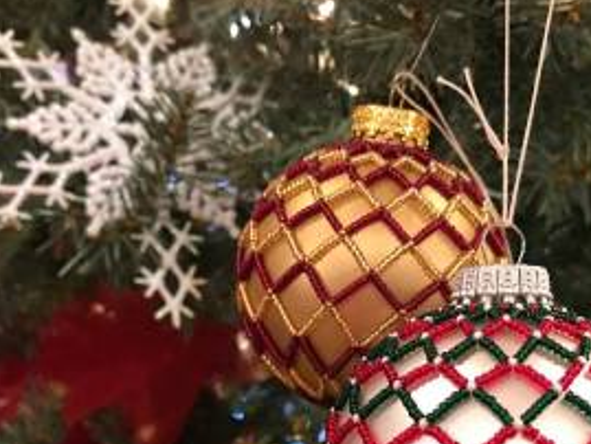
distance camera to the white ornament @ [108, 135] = 0.522 meters
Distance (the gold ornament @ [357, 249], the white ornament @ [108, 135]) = 0.164 meters
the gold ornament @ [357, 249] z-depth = 0.382 meters
